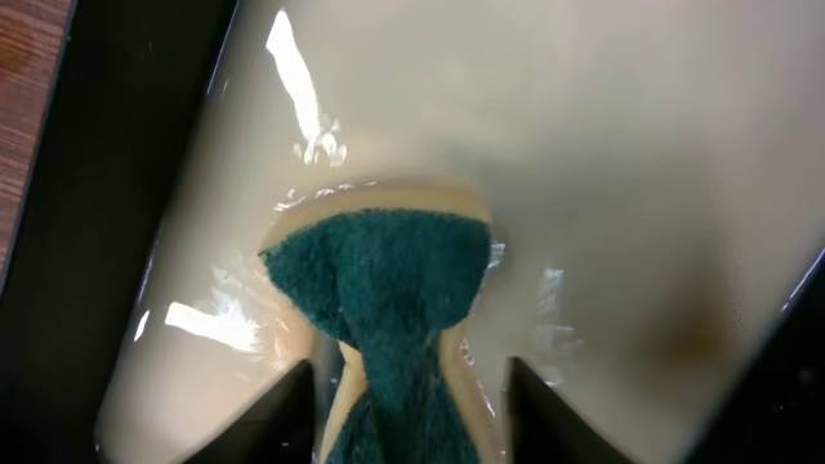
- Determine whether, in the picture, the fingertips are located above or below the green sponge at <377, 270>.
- Below.
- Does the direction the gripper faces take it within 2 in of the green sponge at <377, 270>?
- Yep.
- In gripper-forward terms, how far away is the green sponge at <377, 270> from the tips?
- 0.6 cm.
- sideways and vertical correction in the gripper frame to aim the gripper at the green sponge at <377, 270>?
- Left: 0.7 cm, up: 2.6 cm.
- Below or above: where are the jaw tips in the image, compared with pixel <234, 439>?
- Above.
